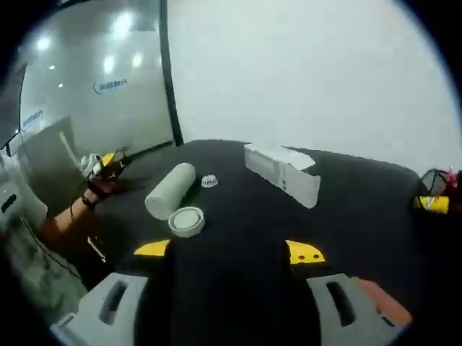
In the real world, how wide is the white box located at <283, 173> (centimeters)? 9.0cm
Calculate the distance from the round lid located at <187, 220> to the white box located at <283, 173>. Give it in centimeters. 20.0cm
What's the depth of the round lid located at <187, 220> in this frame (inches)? 9.1in
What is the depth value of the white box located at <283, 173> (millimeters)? 290mm
